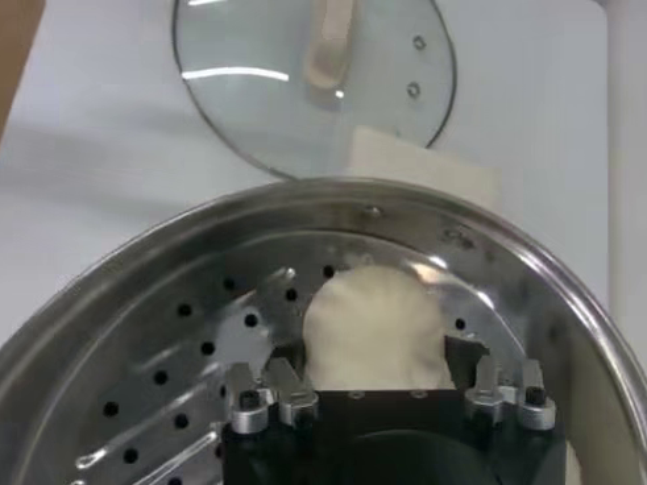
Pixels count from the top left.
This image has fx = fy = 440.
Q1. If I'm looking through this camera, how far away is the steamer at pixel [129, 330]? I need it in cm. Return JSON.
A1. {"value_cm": 21}

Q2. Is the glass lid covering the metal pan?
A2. No, it's lying beside the pan.

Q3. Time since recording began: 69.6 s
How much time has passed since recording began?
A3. 69.6 s

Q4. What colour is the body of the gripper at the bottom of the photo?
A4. The gripper's body is black.

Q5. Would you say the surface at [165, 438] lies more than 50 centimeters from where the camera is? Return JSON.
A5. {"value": false}

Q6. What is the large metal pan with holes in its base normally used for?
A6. It is normally used for steaming food.

